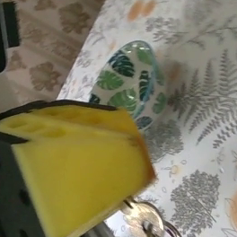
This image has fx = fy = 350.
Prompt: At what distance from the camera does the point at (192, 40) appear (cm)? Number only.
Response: 41.4

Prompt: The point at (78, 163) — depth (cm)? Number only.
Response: 10.5

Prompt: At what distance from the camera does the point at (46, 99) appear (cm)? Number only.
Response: 77.8

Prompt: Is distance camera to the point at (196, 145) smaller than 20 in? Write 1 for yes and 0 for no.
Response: 1

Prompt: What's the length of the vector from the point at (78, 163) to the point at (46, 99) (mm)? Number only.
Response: 691

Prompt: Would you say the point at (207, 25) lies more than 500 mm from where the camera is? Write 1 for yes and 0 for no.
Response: 0

